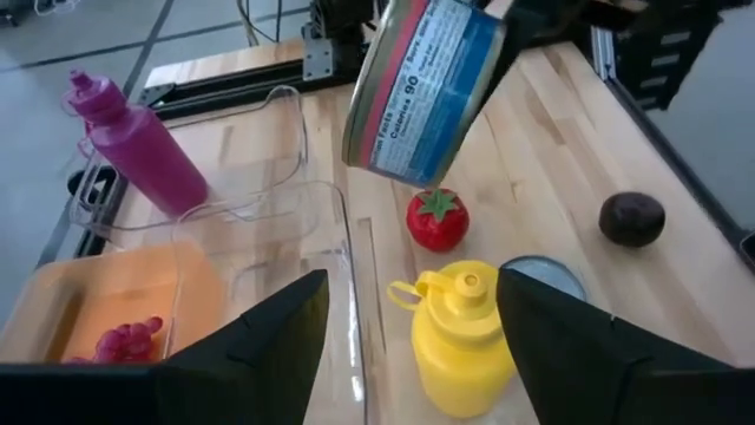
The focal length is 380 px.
**Question:** If this photo were mirrored horizontally, would the dark round fruit @ (x=632, y=214) appear to the left or right of the red tomato @ (x=437, y=211)? Return JSON.
**Answer:** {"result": "left"}

**Question:** Moving the center of a region of interest from the red tomato @ (x=437, y=211) over to the dark round fruit @ (x=632, y=214), is the horizontal move to the left or right? Return JSON.
**Answer:** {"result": "right"}

